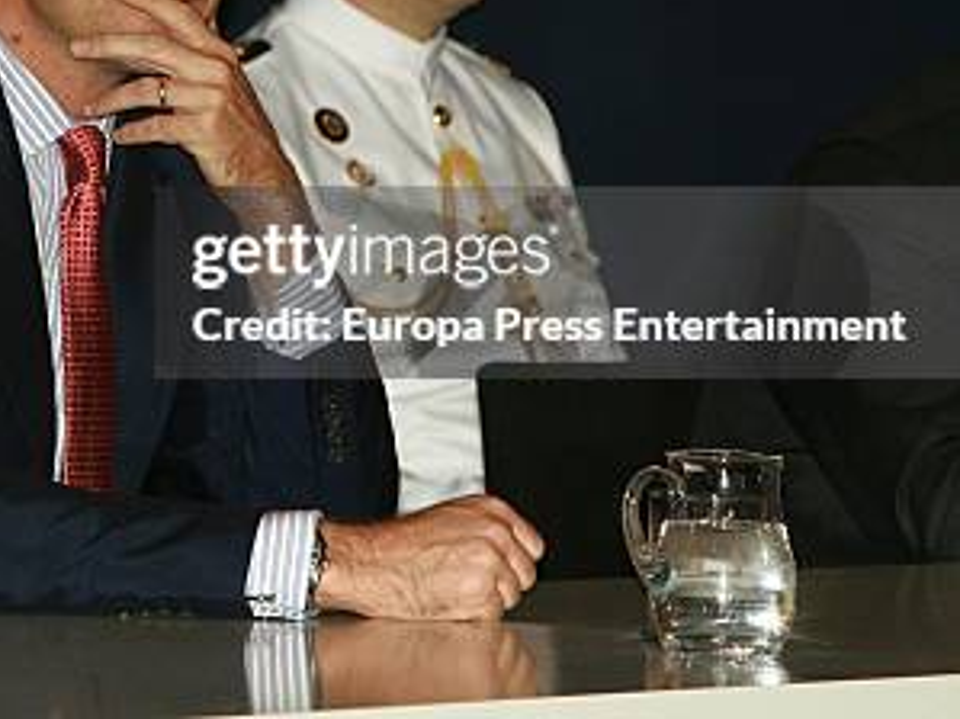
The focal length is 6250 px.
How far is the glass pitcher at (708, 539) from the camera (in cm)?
466.0
